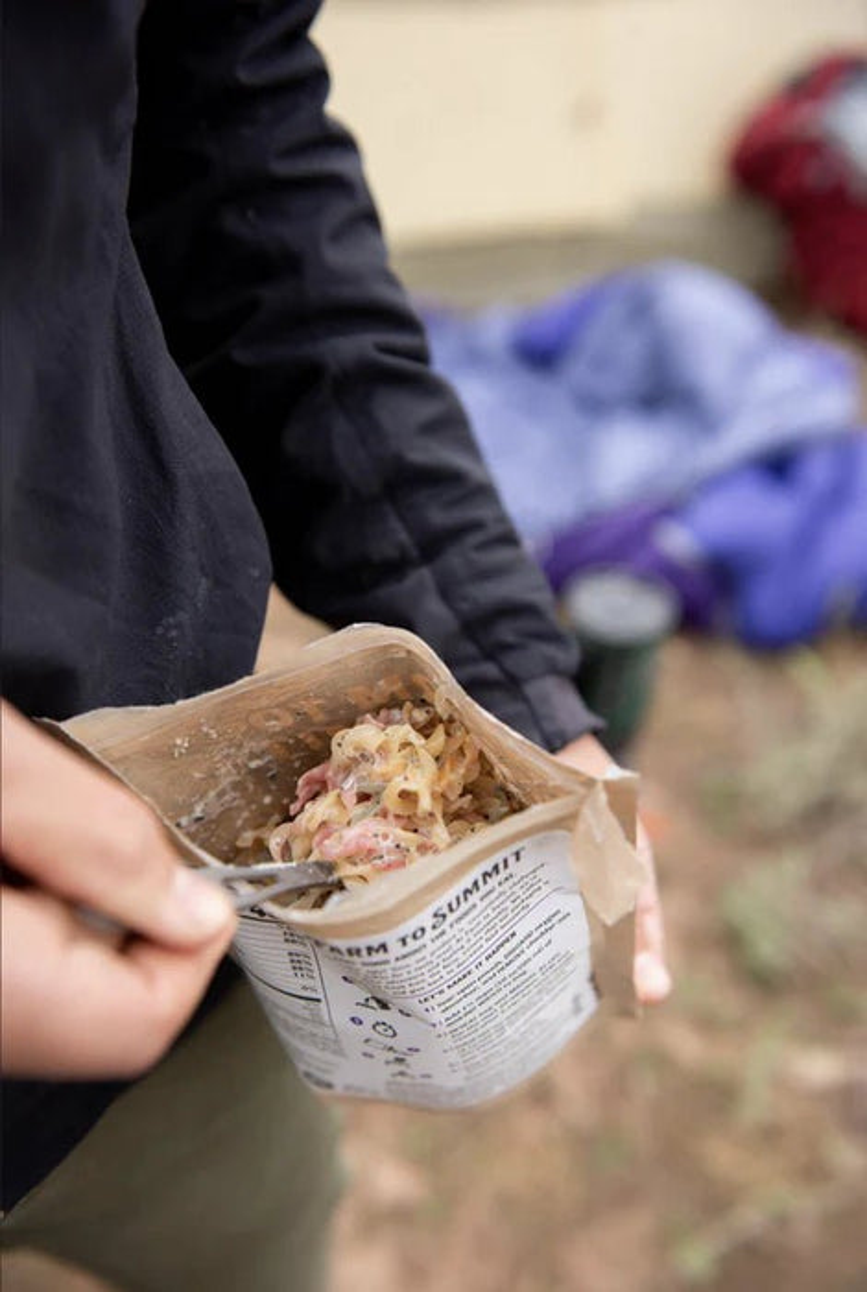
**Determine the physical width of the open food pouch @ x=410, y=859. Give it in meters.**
0.169 meters or so.

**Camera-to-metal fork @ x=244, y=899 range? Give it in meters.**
Maybe 0.564 meters.

